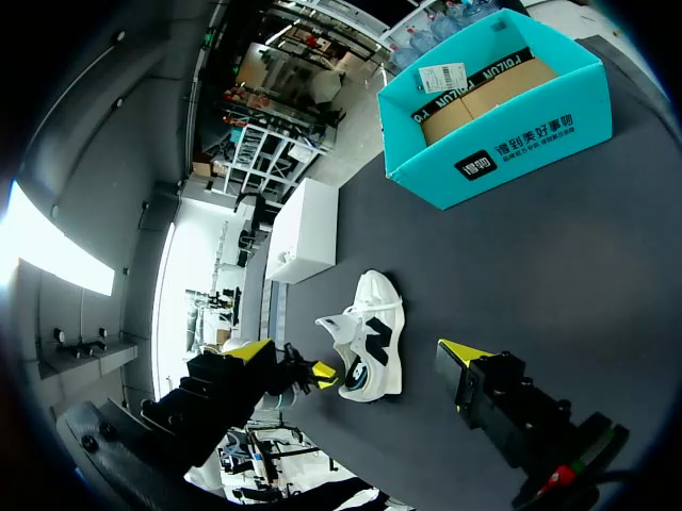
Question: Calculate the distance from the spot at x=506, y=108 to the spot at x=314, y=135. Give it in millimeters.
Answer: The Euclidean distance from the spot at x=506, y=108 to the spot at x=314, y=135 measures 3507 mm.

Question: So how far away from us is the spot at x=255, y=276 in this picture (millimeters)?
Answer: The camera sees the spot at x=255, y=276 at a depth of 1974 mm.

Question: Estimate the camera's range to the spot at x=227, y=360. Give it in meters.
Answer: Relative to the camera, the spot at x=227, y=360 sits at a depth of 0.068 m.

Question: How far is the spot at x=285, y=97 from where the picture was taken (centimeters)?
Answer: From the lens, the spot at x=285, y=97 is about 279.1 cm away.

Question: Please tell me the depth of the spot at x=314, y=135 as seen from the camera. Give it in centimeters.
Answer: The spot at x=314, y=135 lies at roughly 306.8 cm from the camera.

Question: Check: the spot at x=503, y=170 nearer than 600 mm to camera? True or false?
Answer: True.

